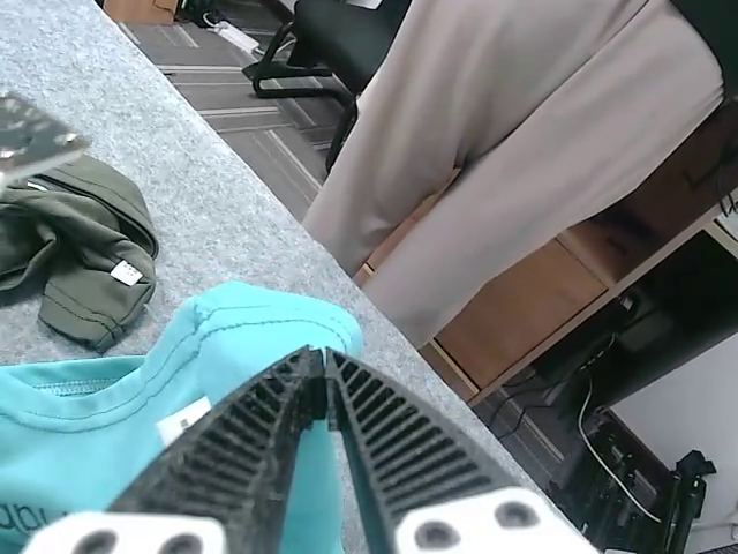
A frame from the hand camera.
point-to-point distance the spot at pixel [251, 495]–the olive-green shirt at pixel [68, 247] (centimeters): 25.6
camera-to-spot at pixel [319, 105] distance (centimeters): 128.9
the olive-green shirt at pixel [68, 247] distance to camera (centimeters): 28.9
